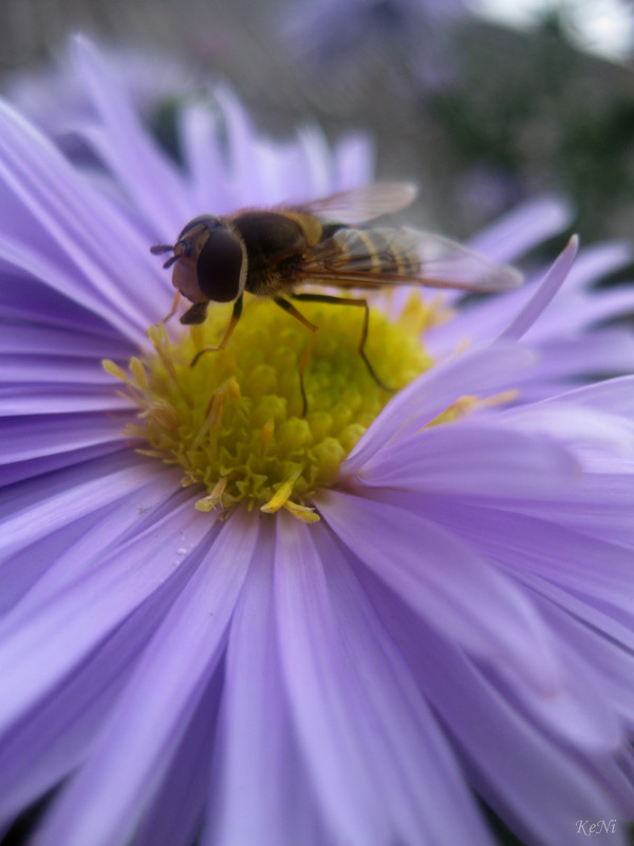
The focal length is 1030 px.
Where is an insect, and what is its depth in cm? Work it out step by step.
Position in the image: (316, 259)
Edges: (164, 265), (516, 272)
Size in the image = √((516 − 164)² + (272 − 265)²) = 352 px
True size ≈ 1.2 cm
Distance from the camera = focal length × true size ÷ size in the image = 1030 × 1.2 ÷ 352 = 3.5 cm
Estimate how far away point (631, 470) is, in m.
0.027
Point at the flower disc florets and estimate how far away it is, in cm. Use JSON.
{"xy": [264, 399], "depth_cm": 3.3}
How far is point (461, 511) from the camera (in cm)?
2.9
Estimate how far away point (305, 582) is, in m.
0.028
